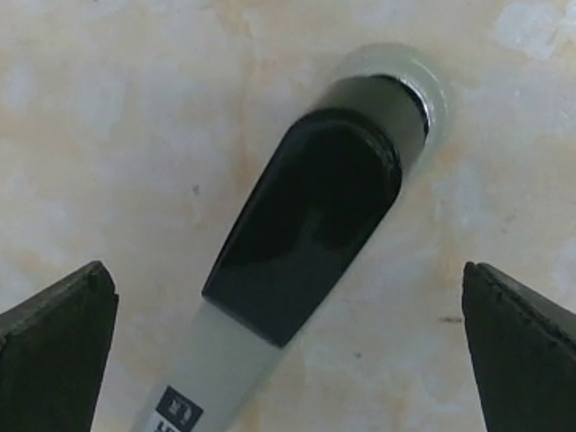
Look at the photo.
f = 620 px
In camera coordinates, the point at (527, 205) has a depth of 177 millimeters.
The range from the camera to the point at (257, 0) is 178 millimeters.
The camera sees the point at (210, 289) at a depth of 154 millimeters.
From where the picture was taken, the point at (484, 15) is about 163 millimeters away.
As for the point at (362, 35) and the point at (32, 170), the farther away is the point at (32, 170).
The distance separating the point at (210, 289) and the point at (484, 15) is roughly 102 millimeters.
